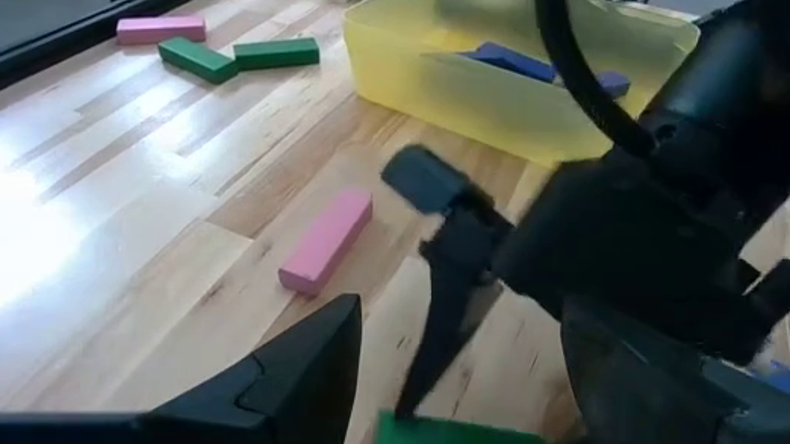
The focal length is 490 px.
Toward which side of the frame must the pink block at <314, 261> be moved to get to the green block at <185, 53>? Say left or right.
left

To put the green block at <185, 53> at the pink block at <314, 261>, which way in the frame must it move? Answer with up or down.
down

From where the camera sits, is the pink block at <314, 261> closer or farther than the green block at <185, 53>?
closer

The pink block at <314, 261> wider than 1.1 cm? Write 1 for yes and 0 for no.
1

